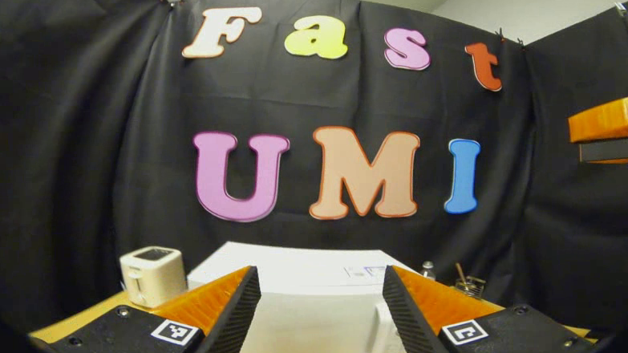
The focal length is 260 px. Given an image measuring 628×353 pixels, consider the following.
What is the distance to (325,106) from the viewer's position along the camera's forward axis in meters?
0.771

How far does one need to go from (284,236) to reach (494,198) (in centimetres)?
77.1

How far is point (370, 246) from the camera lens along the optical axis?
757 mm

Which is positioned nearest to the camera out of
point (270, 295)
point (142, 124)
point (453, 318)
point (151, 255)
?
point (453, 318)

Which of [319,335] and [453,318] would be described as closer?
[453,318]

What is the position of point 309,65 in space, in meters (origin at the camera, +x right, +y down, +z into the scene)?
(-0.015, -0.429, 0.801)

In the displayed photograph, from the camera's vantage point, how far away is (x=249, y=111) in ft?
2.522

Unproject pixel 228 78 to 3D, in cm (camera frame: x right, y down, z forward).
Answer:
(-29.8, -37.7, 78.6)

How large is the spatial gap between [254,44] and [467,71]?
0.864 m

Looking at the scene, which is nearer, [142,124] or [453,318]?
[453,318]

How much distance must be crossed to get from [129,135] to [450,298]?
99.5 cm

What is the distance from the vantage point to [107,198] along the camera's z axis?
0.666 meters

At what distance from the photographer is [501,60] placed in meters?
0.873

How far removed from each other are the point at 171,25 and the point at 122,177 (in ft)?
2.585

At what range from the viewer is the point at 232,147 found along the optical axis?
75.7 centimetres

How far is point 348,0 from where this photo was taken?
871 millimetres

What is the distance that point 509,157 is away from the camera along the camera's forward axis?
2.639ft

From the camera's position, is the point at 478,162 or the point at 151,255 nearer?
the point at 151,255

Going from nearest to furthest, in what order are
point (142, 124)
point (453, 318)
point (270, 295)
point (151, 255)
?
point (453, 318) < point (270, 295) < point (151, 255) < point (142, 124)

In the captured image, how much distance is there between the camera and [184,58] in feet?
2.634

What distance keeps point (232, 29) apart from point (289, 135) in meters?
0.580

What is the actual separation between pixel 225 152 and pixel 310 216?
1.110 ft

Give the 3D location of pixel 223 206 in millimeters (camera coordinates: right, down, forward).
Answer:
(-278, 109, 753)
